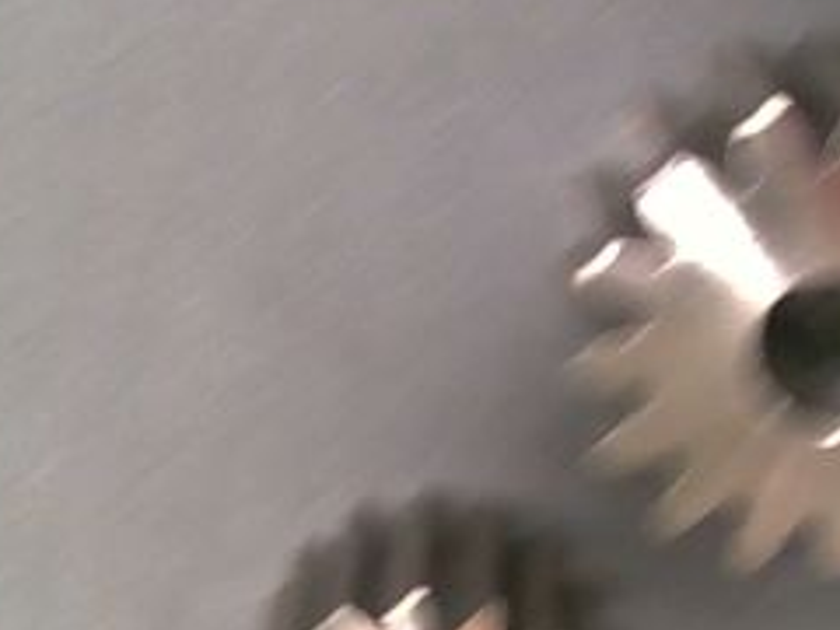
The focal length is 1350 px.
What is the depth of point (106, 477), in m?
0.17
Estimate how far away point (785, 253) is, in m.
0.13
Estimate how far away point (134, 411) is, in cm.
16.5
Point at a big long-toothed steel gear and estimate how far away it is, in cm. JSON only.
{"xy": [831, 313], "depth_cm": 14.2}
